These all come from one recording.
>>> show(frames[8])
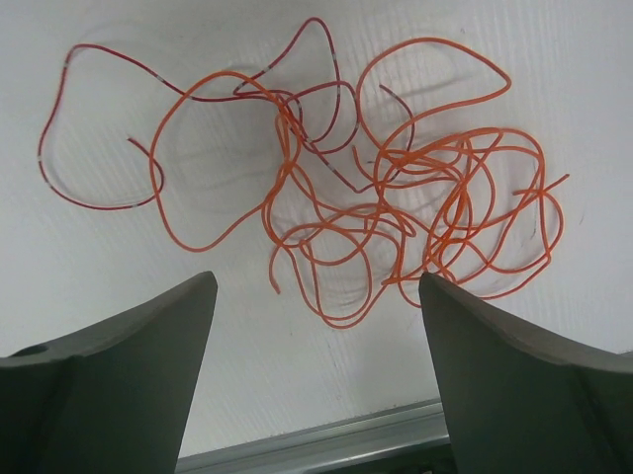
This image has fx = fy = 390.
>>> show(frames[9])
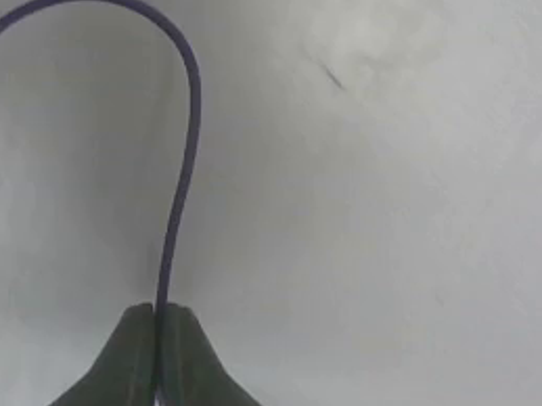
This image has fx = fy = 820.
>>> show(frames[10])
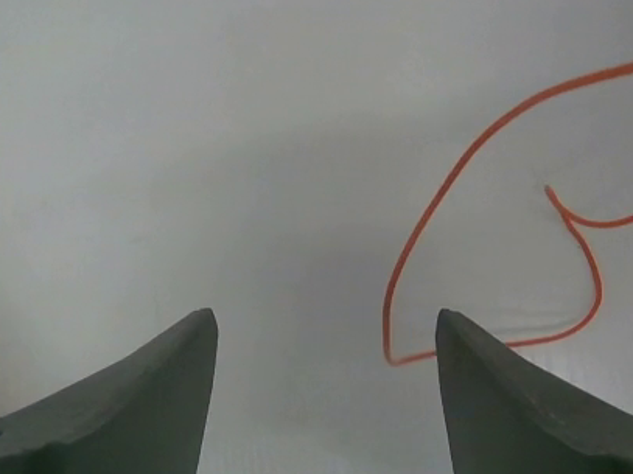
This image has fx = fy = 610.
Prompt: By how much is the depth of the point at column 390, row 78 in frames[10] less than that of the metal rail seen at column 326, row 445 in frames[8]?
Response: 5.9 cm

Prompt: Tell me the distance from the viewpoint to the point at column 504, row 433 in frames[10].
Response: 9.0 cm

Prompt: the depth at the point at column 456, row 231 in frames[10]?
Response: 22.6 cm

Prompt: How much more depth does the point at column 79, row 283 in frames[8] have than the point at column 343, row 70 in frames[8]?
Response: 4.7 cm

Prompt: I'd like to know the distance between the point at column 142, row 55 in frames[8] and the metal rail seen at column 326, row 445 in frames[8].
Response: 29.0 cm

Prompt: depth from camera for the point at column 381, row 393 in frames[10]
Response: 22.3 cm

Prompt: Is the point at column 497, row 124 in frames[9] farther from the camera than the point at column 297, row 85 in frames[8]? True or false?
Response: false

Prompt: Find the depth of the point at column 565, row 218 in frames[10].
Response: 21.8 cm

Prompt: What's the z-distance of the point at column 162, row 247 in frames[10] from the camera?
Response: 25.1 cm

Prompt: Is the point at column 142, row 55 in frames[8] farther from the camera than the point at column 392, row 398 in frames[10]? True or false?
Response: false

